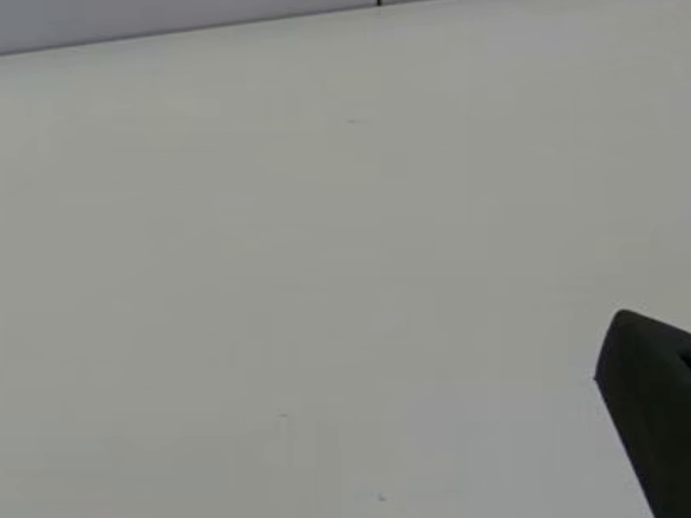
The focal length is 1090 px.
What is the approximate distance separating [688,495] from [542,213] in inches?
17.10

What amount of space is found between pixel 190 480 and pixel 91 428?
1.99 inches

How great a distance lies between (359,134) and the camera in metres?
0.610

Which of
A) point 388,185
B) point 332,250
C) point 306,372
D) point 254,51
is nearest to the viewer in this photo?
point 306,372

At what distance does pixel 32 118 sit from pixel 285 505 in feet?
1.141

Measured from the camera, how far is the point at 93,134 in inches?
24.36

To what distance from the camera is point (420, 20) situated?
0.730m

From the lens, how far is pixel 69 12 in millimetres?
716

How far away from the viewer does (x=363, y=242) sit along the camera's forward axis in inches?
20.58

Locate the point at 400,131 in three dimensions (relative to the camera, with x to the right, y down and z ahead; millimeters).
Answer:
(26, -67, 612)

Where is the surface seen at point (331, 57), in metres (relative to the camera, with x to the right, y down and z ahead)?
(-0.013, -0.121, 0.693)

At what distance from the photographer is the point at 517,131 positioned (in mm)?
609

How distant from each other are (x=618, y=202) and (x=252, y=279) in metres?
0.178

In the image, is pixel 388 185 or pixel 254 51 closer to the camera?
pixel 388 185

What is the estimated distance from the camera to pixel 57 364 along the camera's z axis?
1.470 feet

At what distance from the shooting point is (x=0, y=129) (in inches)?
24.63

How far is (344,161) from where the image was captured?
0.586 metres

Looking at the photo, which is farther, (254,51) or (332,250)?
(254,51)

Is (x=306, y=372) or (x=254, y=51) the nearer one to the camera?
(x=306, y=372)

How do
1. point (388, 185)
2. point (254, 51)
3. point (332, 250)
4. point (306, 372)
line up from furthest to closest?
point (254, 51), point (388, 185), point (332, 250), point (306, 372)

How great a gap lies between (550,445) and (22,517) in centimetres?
19.6

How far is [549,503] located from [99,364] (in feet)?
0.615

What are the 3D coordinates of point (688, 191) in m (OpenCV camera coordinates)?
(0.157, -0.029, 0.558)
